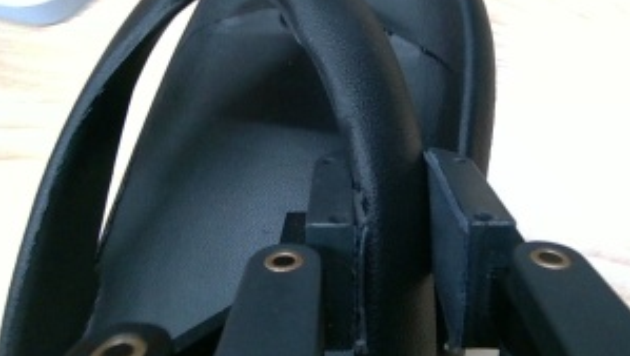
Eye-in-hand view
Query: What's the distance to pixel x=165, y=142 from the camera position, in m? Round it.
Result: Approximately 0.17 metres.
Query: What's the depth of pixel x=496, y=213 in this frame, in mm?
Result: 70 millimetres from the camera.
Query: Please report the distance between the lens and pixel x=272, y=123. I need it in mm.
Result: Approximately 164 millimetres.
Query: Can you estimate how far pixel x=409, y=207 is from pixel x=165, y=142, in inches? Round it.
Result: It's about 5 inches.
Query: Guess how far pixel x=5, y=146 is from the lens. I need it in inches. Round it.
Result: Approximately 8 inches.
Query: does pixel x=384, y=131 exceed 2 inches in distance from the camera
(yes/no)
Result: Yes.
